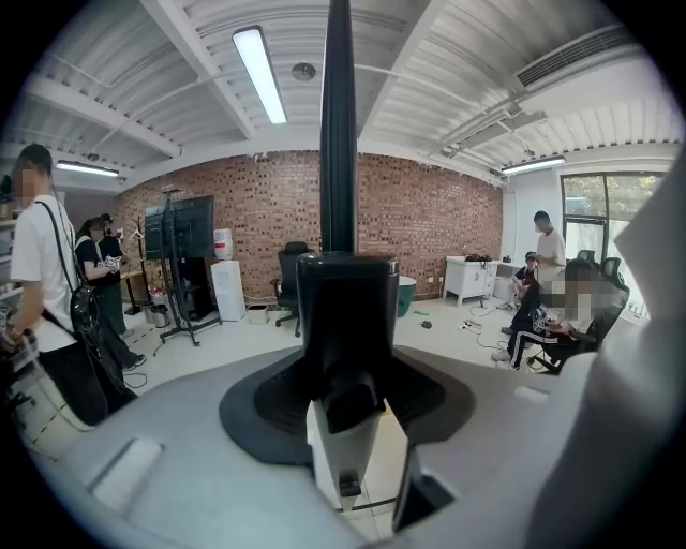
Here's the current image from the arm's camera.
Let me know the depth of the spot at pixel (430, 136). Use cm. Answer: 200
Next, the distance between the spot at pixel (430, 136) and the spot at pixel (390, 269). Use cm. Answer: 321
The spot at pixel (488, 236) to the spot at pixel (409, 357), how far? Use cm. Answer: 401
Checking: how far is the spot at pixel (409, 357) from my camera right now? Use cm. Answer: 8
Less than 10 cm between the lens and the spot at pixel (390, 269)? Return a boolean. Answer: True
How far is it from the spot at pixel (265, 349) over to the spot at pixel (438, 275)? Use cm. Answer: 290
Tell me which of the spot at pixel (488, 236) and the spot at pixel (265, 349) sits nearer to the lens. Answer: spot at pixel (265, 349)
